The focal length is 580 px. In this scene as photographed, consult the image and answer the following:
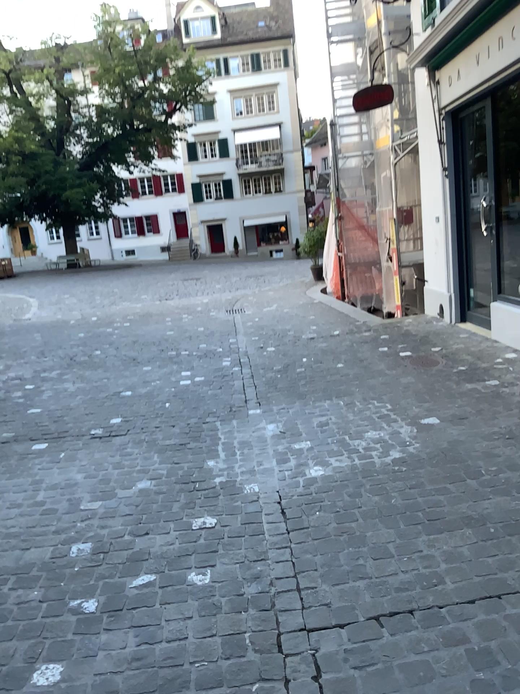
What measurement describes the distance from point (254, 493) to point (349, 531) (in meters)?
0.64

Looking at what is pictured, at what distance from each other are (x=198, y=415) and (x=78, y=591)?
2.16m

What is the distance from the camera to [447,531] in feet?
7.87

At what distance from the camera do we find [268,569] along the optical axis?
7.60 feet

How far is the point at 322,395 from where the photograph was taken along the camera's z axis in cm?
451

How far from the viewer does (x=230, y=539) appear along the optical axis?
8.40 ft

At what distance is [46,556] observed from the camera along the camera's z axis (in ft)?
8.41

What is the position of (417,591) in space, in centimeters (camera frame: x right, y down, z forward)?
(56, 90, 206)

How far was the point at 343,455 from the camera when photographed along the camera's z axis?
3340mm

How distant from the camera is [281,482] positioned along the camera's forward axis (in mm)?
3096

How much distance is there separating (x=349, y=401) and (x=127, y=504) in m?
1.92

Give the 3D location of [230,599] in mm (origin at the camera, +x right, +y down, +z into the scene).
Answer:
(-107, 967, 2146)

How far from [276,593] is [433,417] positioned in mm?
1928

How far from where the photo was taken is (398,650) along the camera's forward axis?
1.78 metres

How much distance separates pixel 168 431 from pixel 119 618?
6.59 feet

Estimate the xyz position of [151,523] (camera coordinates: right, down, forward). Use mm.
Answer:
(-514, 881, 2764)

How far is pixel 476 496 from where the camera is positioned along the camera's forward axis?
2646 millimetres
